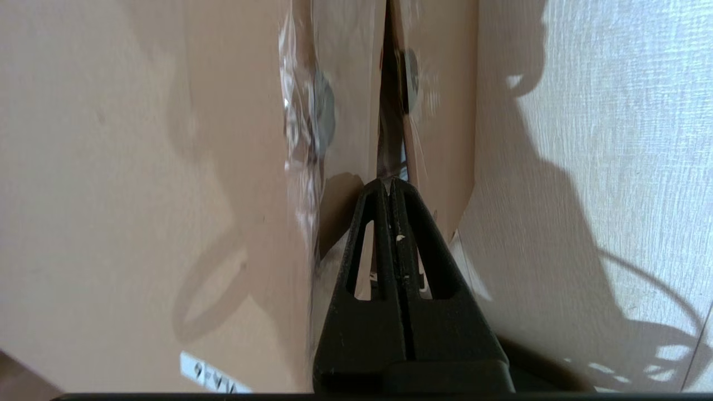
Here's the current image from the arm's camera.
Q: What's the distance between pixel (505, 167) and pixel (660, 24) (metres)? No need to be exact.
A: Roughly 0.13 m.
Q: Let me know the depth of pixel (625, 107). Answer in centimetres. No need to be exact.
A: I'd say 23 cm.
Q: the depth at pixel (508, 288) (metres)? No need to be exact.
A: Maybe 0.39 m.
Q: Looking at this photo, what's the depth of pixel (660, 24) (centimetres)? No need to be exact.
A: Roughly 19 cm from the viewpoint.
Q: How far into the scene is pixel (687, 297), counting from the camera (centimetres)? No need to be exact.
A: About 29 cm.
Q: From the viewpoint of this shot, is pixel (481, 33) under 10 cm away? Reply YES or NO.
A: NO.
